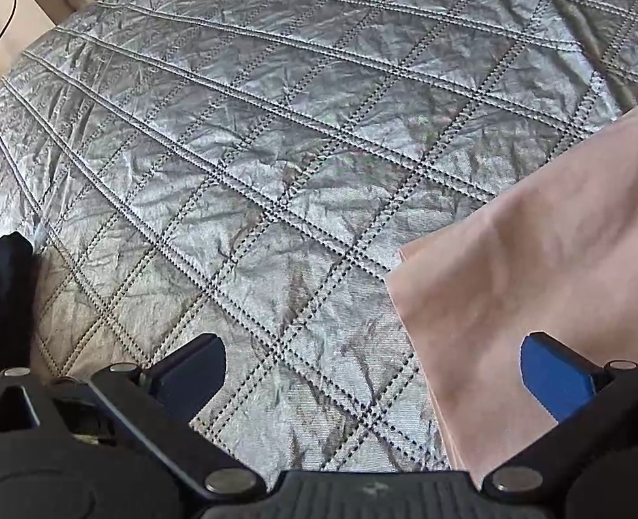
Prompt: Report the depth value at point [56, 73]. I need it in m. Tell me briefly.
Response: Point [56, 73] has a depth from the camera of 0.458 meters.

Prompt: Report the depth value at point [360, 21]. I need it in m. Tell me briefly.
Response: Point [360, 21] has a depth from the camera of 0.283 meters.

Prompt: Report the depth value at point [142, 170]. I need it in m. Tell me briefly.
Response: Point [142, 170] has a depth from the camera of 0.296 meters.

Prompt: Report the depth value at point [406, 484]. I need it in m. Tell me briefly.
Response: Point [406, 484] has a depth from the camera of 0.063 meters.

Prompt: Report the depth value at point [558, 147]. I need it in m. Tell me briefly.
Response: Point [558, 147] has a depth from the camera of 0.193 meters.

